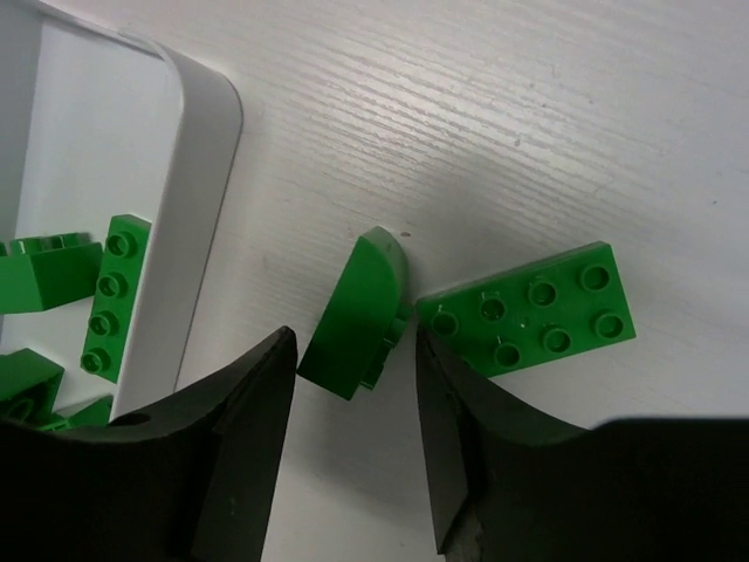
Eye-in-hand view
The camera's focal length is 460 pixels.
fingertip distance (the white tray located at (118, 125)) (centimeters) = 11.4
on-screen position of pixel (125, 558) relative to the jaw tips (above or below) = below
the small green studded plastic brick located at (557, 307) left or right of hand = right
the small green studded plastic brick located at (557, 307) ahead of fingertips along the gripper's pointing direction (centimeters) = 0.5
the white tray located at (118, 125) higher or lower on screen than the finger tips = higher
